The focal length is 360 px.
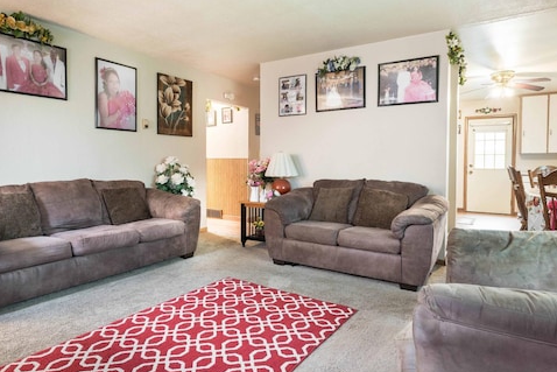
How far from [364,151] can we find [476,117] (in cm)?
447

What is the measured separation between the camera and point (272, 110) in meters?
5.06

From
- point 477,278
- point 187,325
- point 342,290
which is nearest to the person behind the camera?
point 477,278

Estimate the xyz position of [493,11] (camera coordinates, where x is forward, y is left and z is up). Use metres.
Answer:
(3.24, -1.98, 1.62)

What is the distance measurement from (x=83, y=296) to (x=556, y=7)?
4.81 m

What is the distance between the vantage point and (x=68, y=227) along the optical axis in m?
3.47

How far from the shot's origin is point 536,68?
5.16m

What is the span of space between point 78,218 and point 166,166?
141cm

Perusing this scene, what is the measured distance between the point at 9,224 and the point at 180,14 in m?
2.40

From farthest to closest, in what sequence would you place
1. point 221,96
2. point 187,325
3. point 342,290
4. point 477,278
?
point 221,96 → point 342,290 → point 187,325 → point 477,278

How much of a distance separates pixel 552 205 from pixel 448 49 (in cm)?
184

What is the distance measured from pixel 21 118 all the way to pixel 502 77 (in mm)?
6050

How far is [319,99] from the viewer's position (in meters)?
4.65

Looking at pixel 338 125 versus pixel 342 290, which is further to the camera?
pixel 338 125

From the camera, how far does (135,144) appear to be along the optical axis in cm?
457

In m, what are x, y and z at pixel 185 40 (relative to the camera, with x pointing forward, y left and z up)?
(4.06, 1.08, 1.69)

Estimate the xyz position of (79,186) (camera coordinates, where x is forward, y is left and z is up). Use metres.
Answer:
(3.76, 2.10, 0.00)

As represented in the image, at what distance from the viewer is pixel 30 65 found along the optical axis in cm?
347

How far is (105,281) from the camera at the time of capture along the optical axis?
10.8 ft

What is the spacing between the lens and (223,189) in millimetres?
6926

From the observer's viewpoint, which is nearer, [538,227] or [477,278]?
[477,278]

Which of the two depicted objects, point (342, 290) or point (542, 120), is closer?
point (342, 290)

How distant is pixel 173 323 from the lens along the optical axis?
8.02 feet
